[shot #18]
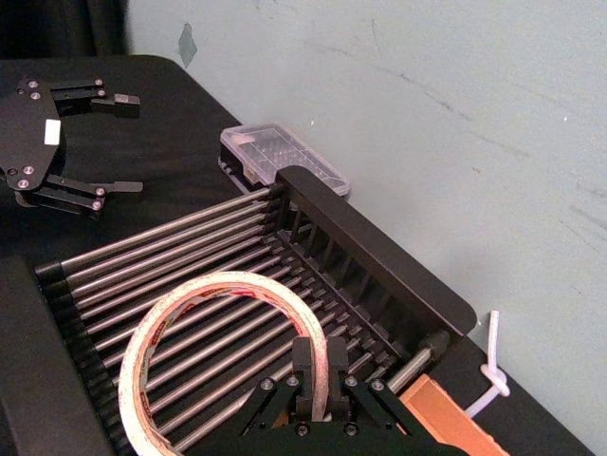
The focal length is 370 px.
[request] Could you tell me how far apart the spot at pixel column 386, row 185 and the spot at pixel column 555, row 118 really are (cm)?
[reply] 16.6
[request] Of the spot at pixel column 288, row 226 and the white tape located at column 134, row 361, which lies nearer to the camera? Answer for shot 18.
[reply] white tape located at column 134, row 361
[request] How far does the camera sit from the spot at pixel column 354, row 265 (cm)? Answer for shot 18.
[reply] 33.1
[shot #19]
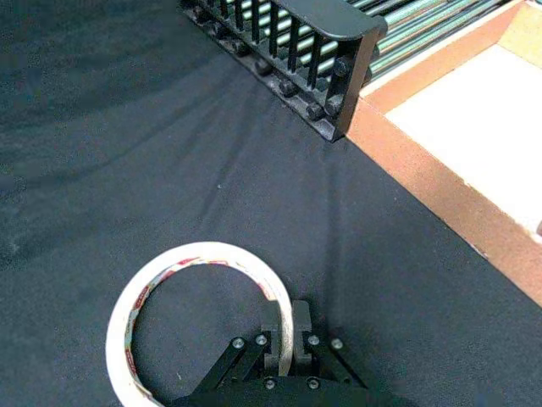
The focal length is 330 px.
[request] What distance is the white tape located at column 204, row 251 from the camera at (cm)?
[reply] 18.9
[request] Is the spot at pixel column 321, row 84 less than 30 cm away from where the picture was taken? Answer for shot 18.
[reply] No
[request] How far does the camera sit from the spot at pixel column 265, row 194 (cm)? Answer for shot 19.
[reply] 21.8
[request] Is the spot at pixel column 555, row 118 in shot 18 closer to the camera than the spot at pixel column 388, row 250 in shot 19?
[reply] No
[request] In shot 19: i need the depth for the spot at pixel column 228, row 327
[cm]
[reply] 17.5
